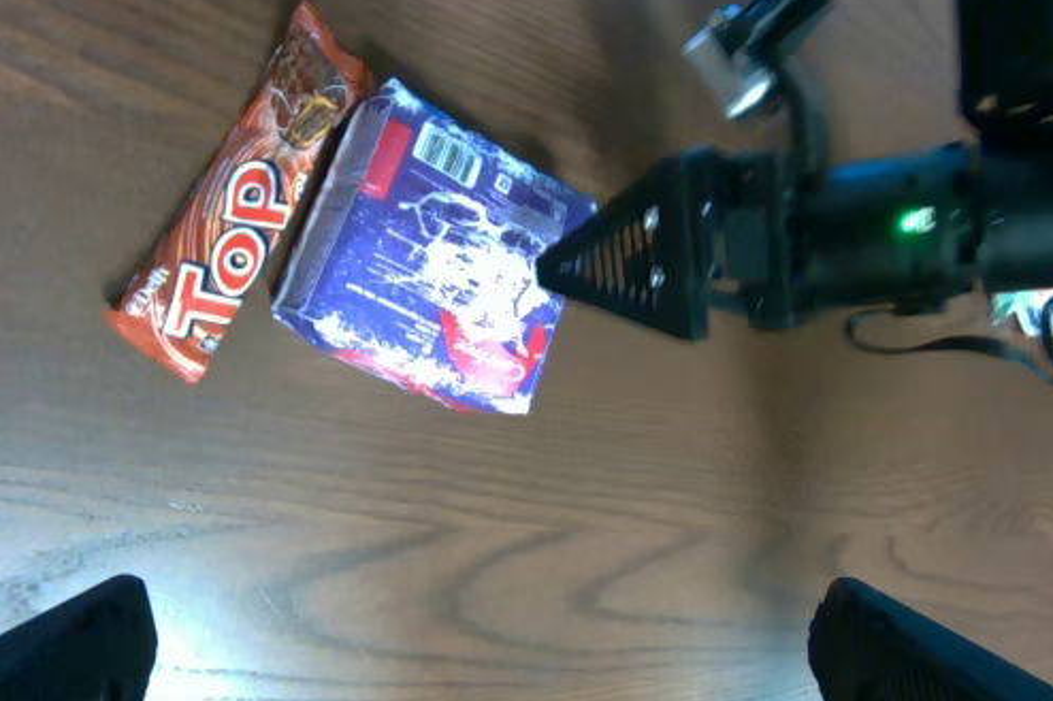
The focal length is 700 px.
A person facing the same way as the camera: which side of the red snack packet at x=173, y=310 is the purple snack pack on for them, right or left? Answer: right
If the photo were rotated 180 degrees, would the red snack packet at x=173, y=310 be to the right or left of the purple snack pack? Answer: right
